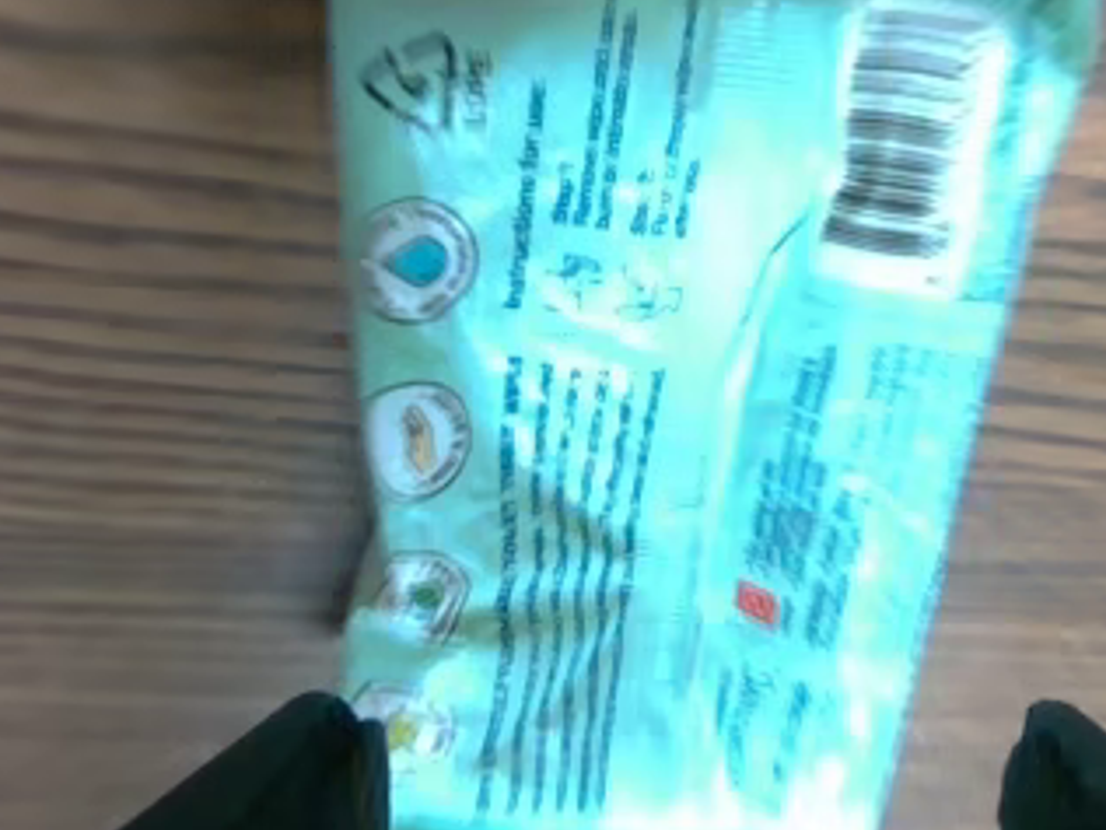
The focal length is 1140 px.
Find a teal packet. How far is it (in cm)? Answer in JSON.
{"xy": [705, 117], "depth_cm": 10.7}
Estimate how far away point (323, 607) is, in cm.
16.1
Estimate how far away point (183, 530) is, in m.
0.15
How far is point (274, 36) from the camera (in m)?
0.13
